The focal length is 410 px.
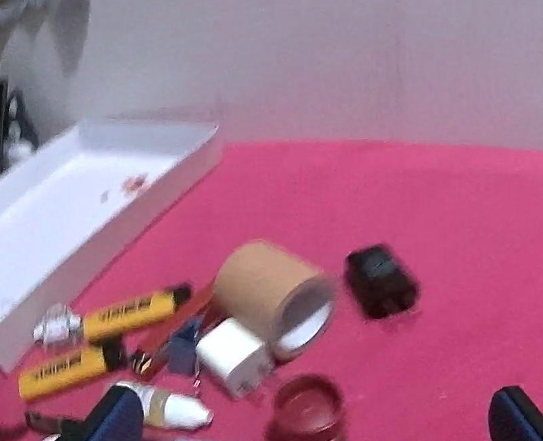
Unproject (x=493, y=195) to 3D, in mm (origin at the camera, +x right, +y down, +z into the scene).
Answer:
(187, -25, 316)

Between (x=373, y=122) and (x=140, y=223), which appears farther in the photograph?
(x=373, y=122)

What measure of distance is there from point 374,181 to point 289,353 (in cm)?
19.9

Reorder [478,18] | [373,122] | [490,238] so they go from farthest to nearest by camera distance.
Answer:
[373,122], [478,18], [490,238]

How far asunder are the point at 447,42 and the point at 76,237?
396mm

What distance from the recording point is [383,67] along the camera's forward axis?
0.38 metres

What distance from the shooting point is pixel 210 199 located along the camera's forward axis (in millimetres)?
378

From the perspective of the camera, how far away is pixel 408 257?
0.27m

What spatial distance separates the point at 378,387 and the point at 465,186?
21.4 centimetres

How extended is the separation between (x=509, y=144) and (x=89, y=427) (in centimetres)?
43.7

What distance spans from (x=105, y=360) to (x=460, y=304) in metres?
0.22

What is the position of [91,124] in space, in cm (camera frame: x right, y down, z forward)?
(-24.2, -13.2, 50.9)

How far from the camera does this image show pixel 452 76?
1.197ft

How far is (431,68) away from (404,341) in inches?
11.03

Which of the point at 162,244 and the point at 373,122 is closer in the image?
the point at 162,244

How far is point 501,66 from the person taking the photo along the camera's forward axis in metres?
0.34

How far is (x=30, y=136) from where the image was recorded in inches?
20.07

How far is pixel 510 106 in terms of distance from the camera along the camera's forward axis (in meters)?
0.36

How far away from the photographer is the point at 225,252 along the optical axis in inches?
12.13

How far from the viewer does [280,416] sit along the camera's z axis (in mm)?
151

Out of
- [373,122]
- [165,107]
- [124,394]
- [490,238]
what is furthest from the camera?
[165,107]

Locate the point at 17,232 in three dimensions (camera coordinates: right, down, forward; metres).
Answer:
(-0.279, 0.005, 0.394)

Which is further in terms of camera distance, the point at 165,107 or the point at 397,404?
the point at 165,107
